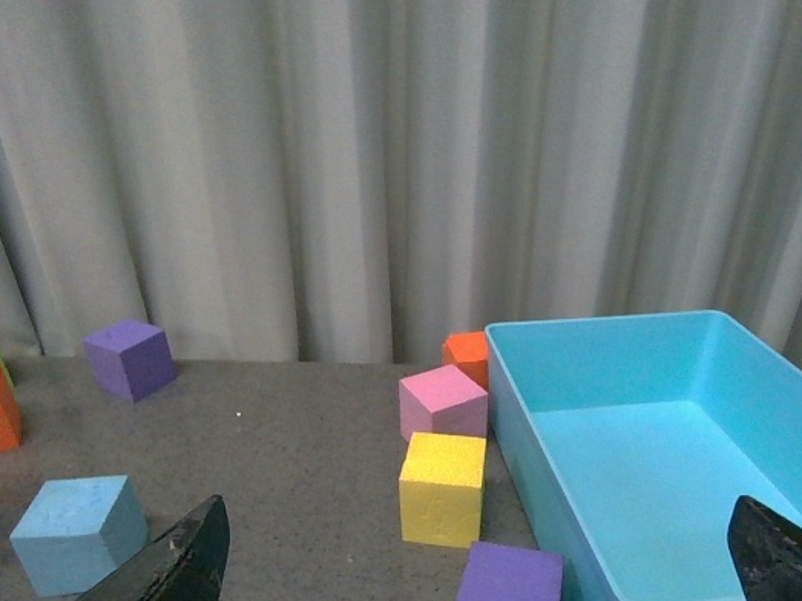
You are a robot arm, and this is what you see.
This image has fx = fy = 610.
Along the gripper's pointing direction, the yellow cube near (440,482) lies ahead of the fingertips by 26 centimeters.
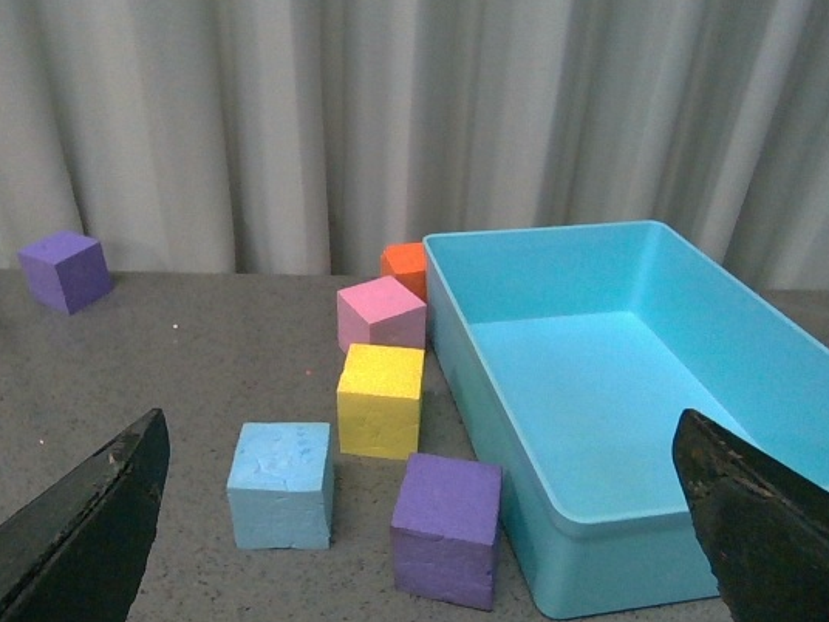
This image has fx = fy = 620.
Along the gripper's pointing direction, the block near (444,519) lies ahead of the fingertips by 16 centimeters.
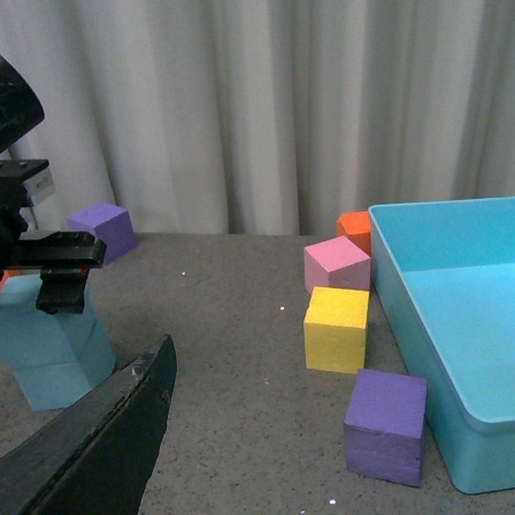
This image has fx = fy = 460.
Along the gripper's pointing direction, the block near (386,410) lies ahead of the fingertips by 16 centimeters.
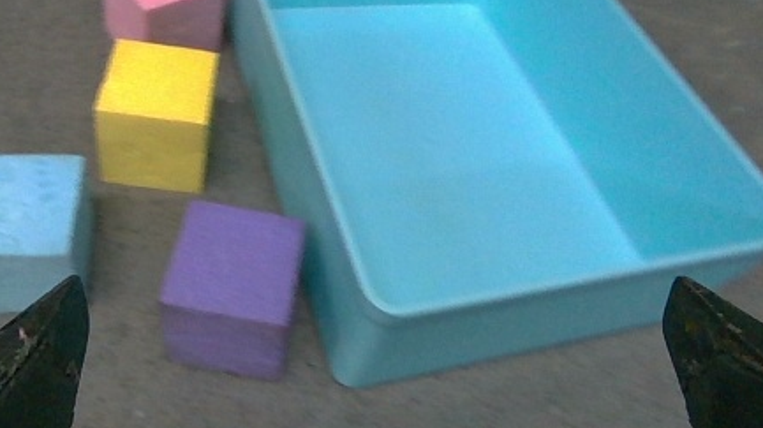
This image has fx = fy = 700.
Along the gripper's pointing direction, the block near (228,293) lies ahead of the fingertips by 16 centimeters.
